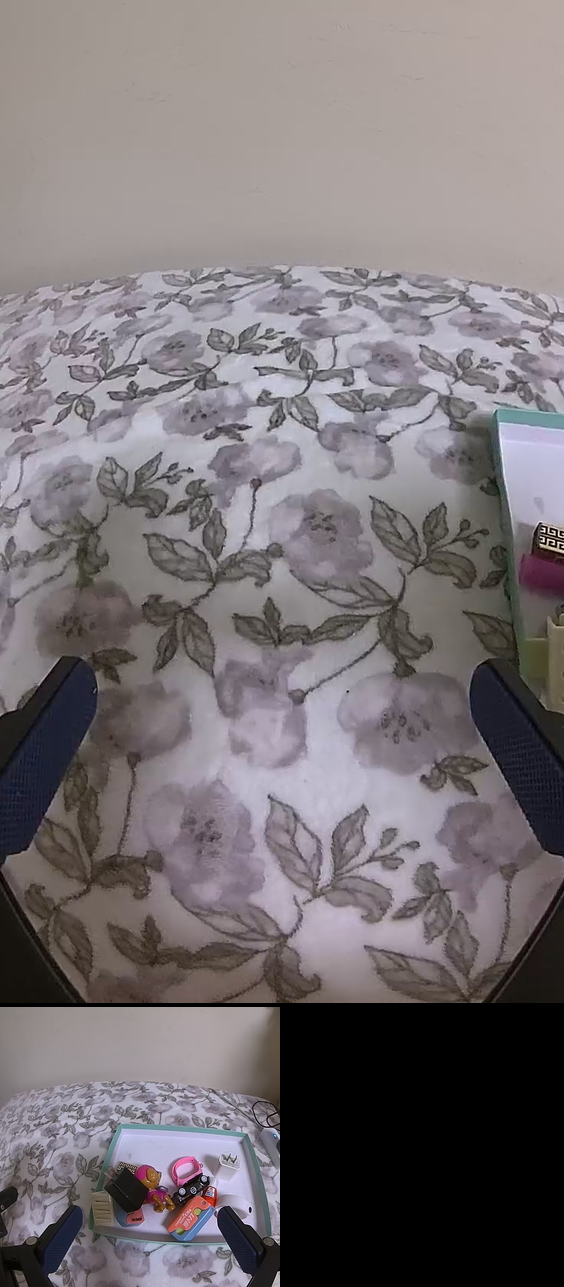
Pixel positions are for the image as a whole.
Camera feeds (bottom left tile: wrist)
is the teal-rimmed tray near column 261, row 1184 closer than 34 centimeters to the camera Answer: Yes.
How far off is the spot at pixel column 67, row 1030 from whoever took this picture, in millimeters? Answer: 478 millimeters.
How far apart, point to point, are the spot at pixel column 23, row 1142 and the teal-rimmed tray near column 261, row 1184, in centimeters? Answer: 60.6 centimeters.
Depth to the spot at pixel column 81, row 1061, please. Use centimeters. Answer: 57.2 centimeters.
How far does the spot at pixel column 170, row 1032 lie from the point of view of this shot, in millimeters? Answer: 435 millimeters.
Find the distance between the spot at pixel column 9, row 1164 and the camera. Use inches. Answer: 13.9 inches.
